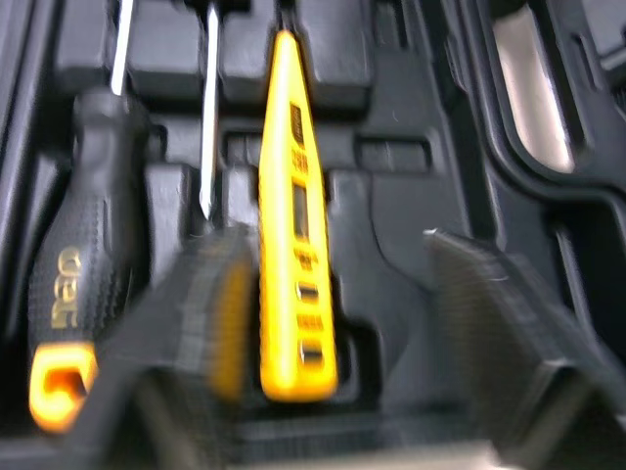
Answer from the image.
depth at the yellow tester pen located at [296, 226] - 10.7 cm
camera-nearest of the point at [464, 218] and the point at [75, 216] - the point at [75, 216]
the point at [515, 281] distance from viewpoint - 6.9 cm
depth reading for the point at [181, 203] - 10.9 cm
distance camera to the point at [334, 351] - 10.4 cm
